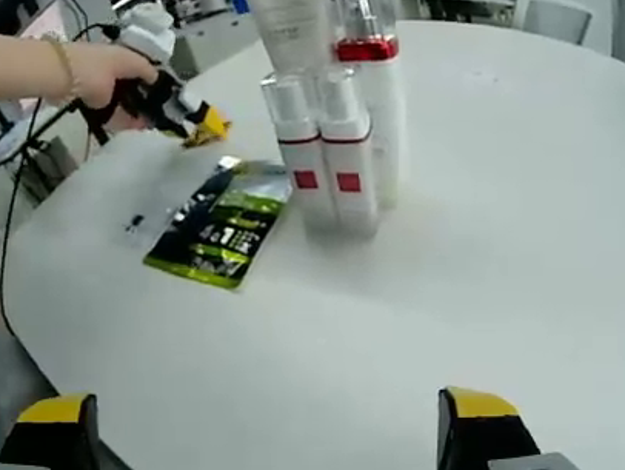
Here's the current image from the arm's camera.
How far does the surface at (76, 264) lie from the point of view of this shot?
29.6 centimetres
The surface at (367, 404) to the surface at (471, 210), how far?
16.9 centimetres
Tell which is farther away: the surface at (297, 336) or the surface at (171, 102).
the surface at (171, 102)
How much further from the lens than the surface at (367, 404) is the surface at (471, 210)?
8.5 centimetres
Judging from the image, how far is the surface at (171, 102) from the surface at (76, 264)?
21.5 centimetres
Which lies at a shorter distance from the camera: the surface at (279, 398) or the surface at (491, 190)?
the surface at (279, 398)
